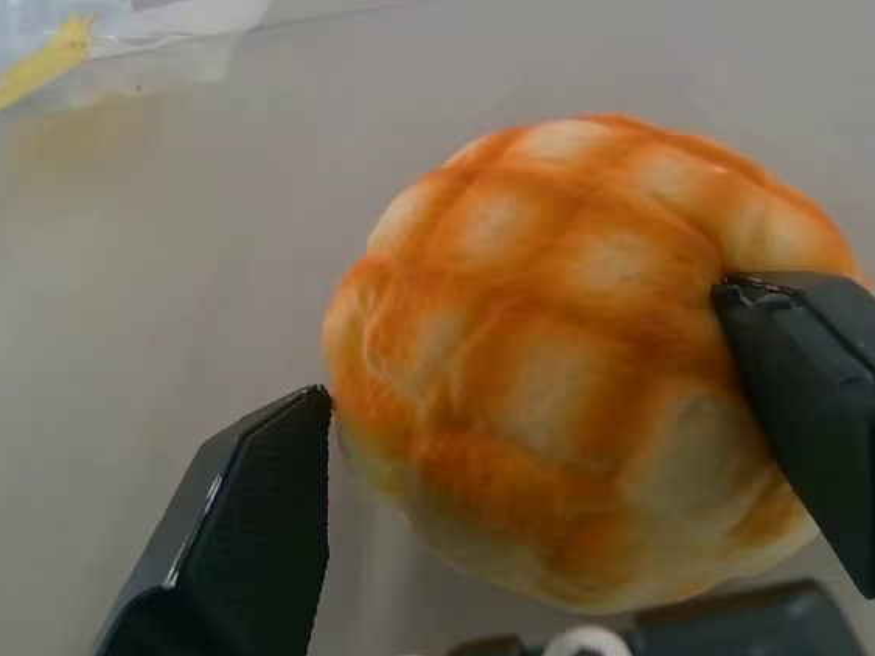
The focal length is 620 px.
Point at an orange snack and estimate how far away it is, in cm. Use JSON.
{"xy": [592, 366], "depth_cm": 7.5}
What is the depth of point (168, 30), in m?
0.203
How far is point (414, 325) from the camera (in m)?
0.085
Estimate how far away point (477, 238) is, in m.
0.085
